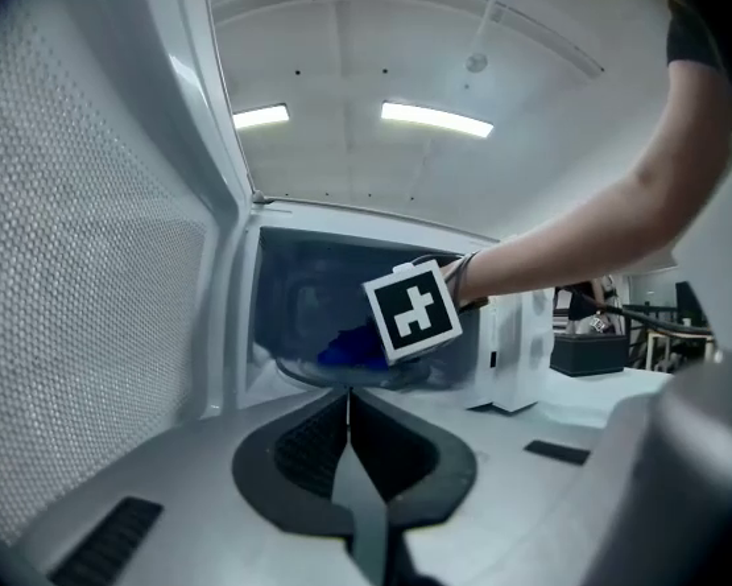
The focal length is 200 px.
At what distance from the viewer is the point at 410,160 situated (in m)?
3.436

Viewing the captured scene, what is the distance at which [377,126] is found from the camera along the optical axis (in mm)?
2667

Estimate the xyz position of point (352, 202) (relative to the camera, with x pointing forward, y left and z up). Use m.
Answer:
(5.093, 0.332, 2.451)

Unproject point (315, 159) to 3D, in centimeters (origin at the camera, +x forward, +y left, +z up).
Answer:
(345.2, 96.4, 269.3)

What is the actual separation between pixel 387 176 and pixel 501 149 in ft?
7.646

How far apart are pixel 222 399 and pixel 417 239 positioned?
0.837 feet

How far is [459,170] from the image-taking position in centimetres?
351.5

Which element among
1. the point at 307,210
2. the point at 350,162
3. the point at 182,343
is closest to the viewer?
the point at 182,343

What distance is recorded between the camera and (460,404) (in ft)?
0.783

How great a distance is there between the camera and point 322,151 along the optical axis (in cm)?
323.7

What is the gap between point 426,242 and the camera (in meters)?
0.236

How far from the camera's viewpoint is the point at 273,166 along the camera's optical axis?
3.583m

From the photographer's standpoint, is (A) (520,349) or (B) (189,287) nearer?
(B) (189,287)

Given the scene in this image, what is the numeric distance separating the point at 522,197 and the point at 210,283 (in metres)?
4.159

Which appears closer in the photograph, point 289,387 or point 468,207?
point 289,387

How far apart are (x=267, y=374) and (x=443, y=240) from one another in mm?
289

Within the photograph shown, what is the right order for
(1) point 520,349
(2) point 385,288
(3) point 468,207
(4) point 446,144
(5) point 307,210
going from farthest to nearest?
(3) point 468,207 > (4) point 446,144 > (1) point 520,349 > (5) point 307,210 > (2) point 385,288

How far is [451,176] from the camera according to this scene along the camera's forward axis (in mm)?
3721

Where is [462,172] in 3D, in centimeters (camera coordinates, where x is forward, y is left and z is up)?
(354.9, -201.5, 245.8)

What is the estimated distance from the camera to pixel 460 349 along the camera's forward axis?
0.261 m

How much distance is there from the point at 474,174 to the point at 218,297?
4.840m

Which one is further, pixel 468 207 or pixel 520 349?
pixel 468 207

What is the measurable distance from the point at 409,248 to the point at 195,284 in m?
0.217
